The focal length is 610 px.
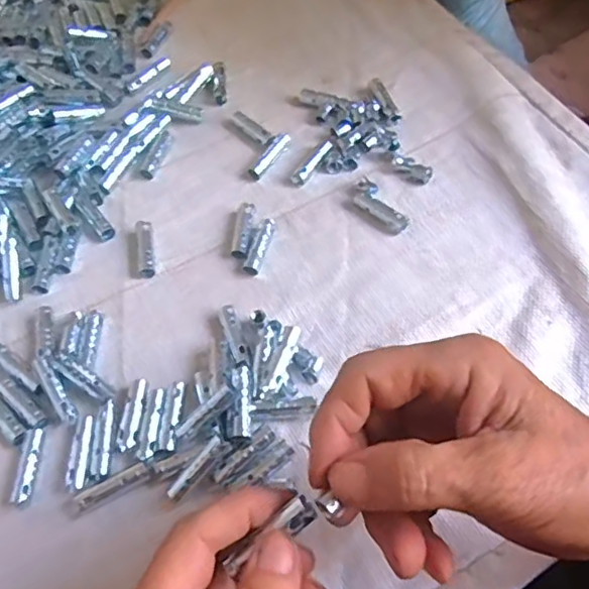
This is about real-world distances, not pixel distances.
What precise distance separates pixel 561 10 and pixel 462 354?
1499 mm

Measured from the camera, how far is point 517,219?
39.3 cm

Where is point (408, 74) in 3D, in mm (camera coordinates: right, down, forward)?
(88, -170, 470)

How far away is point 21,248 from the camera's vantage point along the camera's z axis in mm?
394

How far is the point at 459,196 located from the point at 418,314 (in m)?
0.10

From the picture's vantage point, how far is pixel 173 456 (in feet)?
1.04

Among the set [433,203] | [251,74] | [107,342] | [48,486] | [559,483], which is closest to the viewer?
[559,483]

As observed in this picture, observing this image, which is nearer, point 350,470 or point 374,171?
point 350,470

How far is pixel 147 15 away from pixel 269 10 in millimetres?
104

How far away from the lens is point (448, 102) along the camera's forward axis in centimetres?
44.9

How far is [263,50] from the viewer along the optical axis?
49.8 cm

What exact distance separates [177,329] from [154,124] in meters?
0.17

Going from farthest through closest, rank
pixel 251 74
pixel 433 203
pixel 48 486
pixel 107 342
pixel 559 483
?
pixel 251 74 → pixel 433 203 → pixel 107 342 → pixel 48 486 → pixel 559 483

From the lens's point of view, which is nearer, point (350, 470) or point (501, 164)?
point (350, 470)

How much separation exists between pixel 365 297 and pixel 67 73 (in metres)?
0.29

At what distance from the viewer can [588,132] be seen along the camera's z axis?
1.395ft

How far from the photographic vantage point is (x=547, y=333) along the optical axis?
354 mm

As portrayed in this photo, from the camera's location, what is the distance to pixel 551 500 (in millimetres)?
190

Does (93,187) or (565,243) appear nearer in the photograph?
(565,243)

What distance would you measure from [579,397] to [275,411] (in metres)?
0.17

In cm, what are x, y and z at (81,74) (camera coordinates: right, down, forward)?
(-16.5, -17.0, 47.1)

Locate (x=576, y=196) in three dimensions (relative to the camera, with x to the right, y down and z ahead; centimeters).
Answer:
(18.4, -6.4, 39.9)

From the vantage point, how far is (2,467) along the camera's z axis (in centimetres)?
33.0
